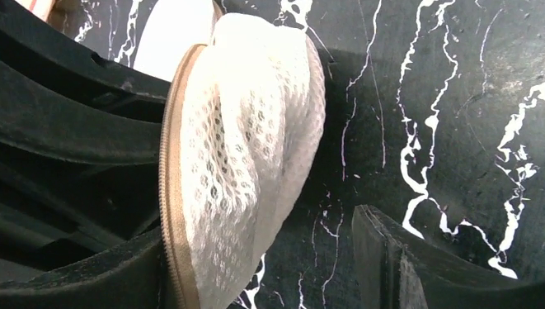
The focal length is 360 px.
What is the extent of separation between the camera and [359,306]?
228mm

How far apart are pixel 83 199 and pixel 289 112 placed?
79mm

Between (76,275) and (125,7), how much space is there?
0.392 metres

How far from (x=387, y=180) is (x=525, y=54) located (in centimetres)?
9.6

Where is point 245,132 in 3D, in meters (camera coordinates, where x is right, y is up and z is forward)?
(-0.009, 0.008, 0.130)

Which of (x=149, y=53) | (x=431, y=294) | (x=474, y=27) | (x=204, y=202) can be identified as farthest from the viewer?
(x=149, y=53)

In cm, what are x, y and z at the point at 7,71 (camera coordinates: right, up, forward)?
(-6.1, 1.9, 8.7)

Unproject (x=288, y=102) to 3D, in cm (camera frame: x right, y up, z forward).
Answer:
(0.7, 2.1, 14.8)

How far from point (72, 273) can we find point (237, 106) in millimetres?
73

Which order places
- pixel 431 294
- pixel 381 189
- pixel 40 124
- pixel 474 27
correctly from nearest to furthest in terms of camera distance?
1. pixel 431 294
2. pixel 40 124
3. pixel 474 27
4. pixel 381 189

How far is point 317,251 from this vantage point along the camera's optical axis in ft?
0.816

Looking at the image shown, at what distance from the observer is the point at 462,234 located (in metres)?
0.186

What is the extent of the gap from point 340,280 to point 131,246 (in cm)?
17.5

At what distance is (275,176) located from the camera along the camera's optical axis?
136 millimetres

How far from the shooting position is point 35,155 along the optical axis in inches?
3.73

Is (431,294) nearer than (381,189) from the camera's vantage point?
Yes

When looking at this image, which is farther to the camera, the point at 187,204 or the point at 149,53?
the point at 149,53

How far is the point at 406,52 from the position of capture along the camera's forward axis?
204mm

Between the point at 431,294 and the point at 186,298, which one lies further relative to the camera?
the point at 186,298

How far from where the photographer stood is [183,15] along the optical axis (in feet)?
1.008

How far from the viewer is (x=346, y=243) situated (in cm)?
23.3

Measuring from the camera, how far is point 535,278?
0.164 m

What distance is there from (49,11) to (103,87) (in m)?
0.461
